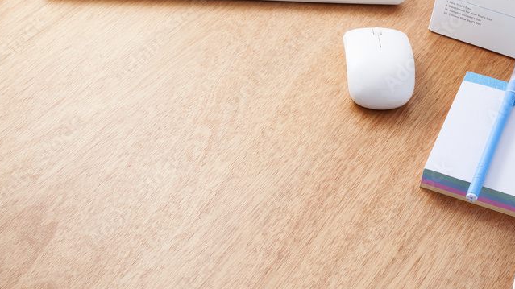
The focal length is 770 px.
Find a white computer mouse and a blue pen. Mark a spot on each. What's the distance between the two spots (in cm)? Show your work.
White computer mouse: pixel (379, 68), depth ≈ 60.2 cm
Blue pen: pixel (500, 125), depth ≈ 58.0 cm
Difference across the image ≈ 9.8 cm
Depth difference = 60.2 − 58.0 = 2.2 cm
Total distance = √(difference across the image² + depth difference²) = √(9.8² + 2.2²) = 10.0 cm
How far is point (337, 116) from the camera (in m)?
0.620
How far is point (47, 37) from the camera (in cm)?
67.1
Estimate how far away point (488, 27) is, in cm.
62.9
